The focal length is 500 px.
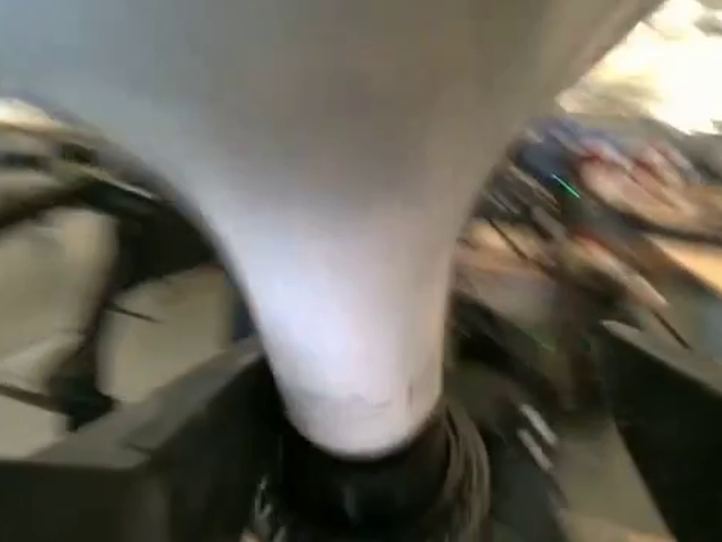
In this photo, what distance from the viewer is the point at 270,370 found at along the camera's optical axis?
0.093 metres

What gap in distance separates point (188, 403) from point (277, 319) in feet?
0.074

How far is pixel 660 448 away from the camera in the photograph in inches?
3.22

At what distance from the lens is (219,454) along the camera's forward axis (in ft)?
0.246

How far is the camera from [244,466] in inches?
3.31

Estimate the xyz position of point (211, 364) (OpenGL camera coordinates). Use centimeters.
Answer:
(-2.5, -1.6, -8.6)

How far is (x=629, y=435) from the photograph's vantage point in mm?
91

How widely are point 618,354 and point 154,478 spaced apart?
0.273 ft

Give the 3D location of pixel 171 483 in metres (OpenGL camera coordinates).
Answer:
(-0.023, -0.026, -0.062)

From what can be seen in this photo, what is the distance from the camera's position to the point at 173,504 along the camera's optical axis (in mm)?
63

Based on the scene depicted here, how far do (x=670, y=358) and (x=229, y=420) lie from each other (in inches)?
2.96

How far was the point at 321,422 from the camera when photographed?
102 millimetres

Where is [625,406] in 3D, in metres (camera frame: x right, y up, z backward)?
(0.051, -0.026, -0.091)

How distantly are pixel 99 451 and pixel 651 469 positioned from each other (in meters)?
0.087

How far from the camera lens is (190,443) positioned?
0.218 ft

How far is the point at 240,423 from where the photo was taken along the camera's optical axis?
8.2 centimetres
